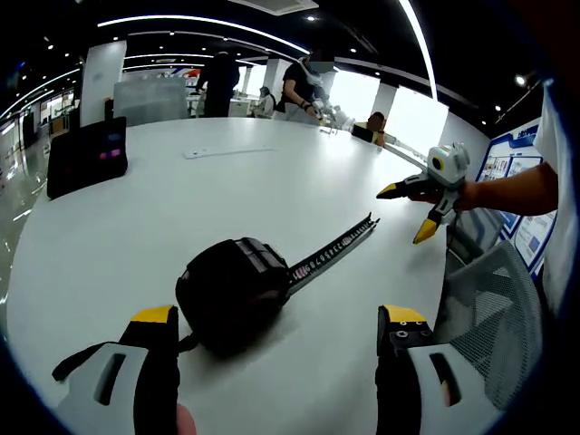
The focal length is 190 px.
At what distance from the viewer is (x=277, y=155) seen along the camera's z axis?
0.57 m

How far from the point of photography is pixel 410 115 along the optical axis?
12.203 ft

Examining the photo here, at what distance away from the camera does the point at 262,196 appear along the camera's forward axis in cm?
34.9

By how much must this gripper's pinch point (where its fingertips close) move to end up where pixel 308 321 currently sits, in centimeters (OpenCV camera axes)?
(2.1, 4.5, 6.1)

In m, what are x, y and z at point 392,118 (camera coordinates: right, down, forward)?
(2.964, -2.790, 4.107)

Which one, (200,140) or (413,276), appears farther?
(200,140)

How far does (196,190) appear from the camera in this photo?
1.041 ft

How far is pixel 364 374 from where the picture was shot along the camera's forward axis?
13.1cm

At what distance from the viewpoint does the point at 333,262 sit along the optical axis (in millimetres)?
248

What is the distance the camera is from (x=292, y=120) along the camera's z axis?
1.44 m

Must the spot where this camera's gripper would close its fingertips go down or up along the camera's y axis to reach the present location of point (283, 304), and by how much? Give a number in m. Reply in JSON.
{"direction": "down", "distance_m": 0.024}

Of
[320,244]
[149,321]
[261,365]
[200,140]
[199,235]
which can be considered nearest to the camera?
[149,321]

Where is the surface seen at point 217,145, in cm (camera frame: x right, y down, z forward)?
(-20.7, -23.2, 54.0)

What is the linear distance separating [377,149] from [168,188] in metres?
1.57

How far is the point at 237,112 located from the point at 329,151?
2.85 metres

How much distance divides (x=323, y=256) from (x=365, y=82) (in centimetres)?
605.4

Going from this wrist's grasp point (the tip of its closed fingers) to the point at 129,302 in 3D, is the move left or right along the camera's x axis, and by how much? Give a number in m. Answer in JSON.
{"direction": "left", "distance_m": 0.162}

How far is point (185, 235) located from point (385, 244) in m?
0.33

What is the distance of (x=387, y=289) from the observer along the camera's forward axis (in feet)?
0.75

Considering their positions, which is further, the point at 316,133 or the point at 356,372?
the point at 316,133

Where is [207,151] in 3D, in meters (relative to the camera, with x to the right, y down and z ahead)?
(-0.215, -0.189, 0.479)

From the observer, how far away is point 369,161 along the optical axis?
2.862 feet

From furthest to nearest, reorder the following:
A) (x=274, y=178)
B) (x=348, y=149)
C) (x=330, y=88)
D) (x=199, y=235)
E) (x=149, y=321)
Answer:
(x=330, y=88)
(x=348, y=149)
(x=274, y=178)
(x=199, y=235)
(x=149, y=321)

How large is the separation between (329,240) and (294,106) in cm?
143.6

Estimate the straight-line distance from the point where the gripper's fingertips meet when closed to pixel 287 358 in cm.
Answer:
7.0

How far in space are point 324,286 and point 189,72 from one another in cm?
713.0

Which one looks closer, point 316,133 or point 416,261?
point 416,261
